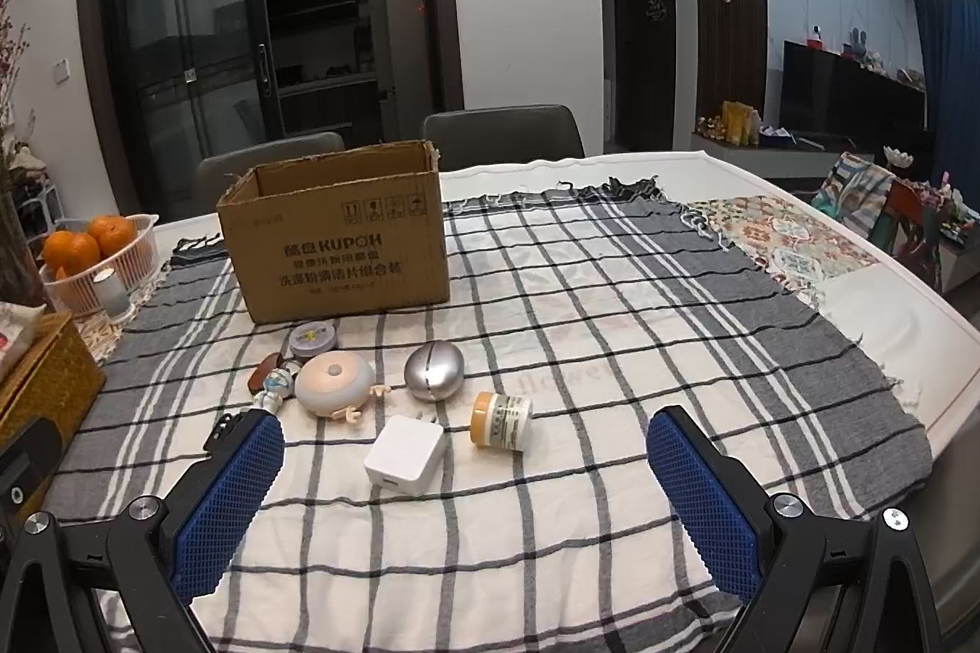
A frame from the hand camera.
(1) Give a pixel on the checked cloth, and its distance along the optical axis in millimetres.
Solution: [600, 336], 424 millimeters
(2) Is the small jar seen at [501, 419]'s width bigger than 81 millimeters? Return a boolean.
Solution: false
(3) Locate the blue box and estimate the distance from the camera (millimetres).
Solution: no blue box in this image
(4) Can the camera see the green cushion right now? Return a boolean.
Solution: false
